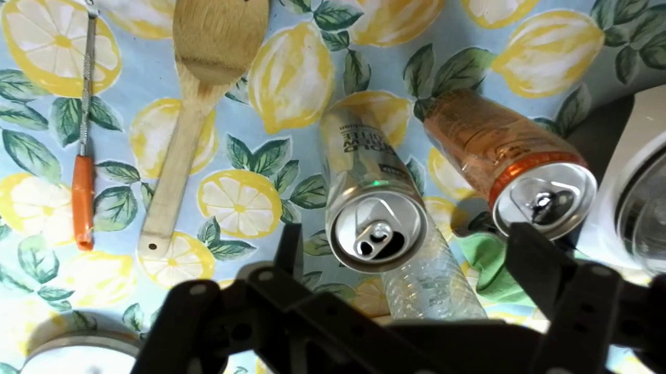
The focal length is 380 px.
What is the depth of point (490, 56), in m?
0.316
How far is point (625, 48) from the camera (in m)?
0.323
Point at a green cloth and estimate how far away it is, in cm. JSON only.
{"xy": [484, 248], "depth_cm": 38.6}
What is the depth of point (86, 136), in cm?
32.1
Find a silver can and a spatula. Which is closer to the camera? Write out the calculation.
Silver can: at (375, 211), depth ≈ 20.1 cm
Spatula: at (220, 26), depth ≈ 28.0 cm
Depths: 20.1 < 28.0
Answer: silver can
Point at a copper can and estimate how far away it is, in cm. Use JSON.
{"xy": [523, 168], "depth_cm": 19.7}
